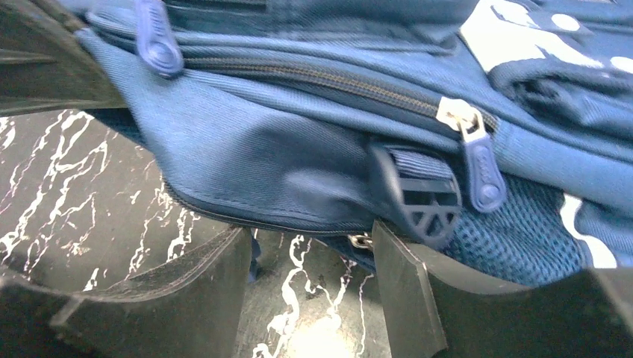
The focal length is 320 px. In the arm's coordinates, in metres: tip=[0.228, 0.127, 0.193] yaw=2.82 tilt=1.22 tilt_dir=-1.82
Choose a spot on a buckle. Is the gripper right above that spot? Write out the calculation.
Buckle: pixel (398, 182)
Going straight down, the gripper lands at: (300, 220)
Offset right in the picture ≈ 0.044 m
Offset up in the picture ≈ 0.005 m
Picture right, in the arm's axes = (cos(yaw), sin(yaw)) = (cos(2.82), sin(2.82)) = (-0.949, 0.316)
Picture up, in the arm's axes = (-sin(yaw), cos(yaw)) = (-0.316, -0.949)
Move = offset right · picture right + offset up · picture up = 0.044 · (-0.949, 0.316) + 0.005 · (-0.316, -0.949) = (-0.043, 0.009) m
New position = tip + move = (0.228, 0.127) + (-0.043, 0.009) = (0.185, 0.136) m
Length of the move = √((-0.043)² + 0.009²) = 0.044 m
Lined up (within 0.02 m)? 0.044 ≥ 0.02, so no
